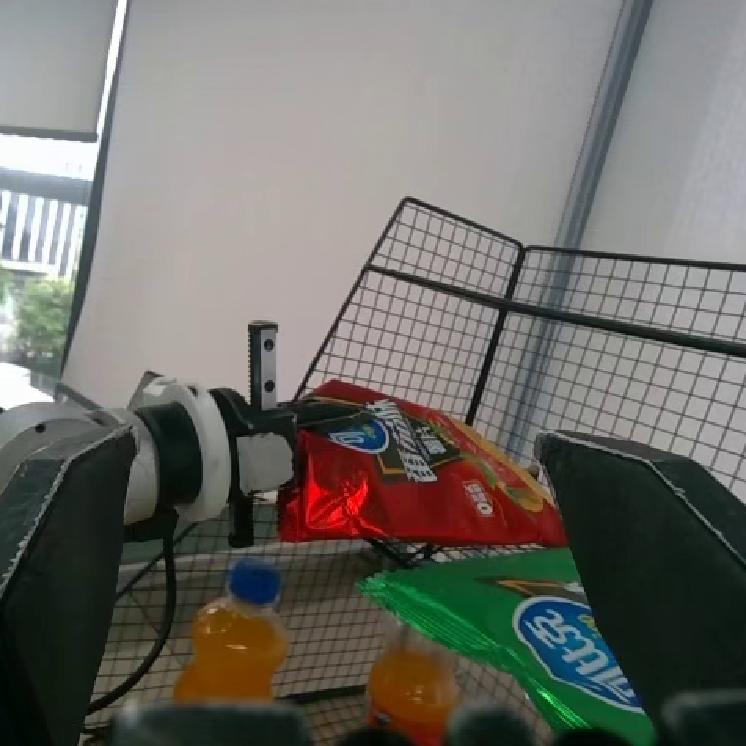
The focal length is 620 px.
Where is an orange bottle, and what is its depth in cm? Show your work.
Location: (241, 636)
Endpoints: (193, 623), (286, 650)
Apparent size = √((286 - 193)² + (650 - 623)²) = 97 px
Real size ≈ 5.4 cm
Depth = focal length · real size / apparent size = 620 · 5.4 / 97 = 34.5 cm
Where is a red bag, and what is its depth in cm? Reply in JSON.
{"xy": [394, 470], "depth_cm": 31.4}
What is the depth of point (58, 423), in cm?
25.5
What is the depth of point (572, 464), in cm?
9.2
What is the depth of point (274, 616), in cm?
34.6
